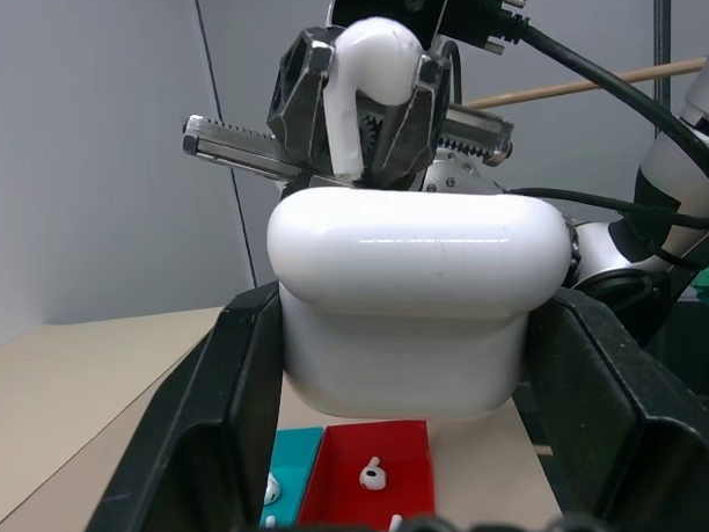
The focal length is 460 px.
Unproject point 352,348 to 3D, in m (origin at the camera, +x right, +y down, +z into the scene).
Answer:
(0.000, 0.015, 0.086)

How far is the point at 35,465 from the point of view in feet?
1.260

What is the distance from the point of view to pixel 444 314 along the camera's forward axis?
0.246ft

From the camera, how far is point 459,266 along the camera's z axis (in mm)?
70

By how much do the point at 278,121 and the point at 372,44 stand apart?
3.3cm

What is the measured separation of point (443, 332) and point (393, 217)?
26mm

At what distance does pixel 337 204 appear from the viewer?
0.072 m

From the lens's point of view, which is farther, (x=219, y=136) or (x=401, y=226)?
(x=219, y=136)

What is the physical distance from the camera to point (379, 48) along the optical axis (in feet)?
0.357

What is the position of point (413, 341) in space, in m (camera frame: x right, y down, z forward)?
(0.011, 0.014, 0.085)

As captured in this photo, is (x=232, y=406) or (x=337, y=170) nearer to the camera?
(x=232, y=406)

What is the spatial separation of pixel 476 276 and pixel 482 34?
0.131 meters

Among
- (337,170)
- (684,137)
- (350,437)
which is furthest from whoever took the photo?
(350,437)

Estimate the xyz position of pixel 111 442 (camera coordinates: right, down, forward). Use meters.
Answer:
(-0.217, 0.158, 0.403)

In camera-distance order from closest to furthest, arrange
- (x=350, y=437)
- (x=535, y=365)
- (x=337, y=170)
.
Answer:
(x=535, y=365) < (x=337, y=170) < (x=350, y=437)

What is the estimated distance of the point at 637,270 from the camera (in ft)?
0.905

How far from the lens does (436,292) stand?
0.233ft

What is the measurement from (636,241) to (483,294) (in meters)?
0.264

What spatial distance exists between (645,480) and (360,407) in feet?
0.159

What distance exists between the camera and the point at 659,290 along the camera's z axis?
27.7 centimetres

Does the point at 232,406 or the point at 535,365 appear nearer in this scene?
the point at 232,406

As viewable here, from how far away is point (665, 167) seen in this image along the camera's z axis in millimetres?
257
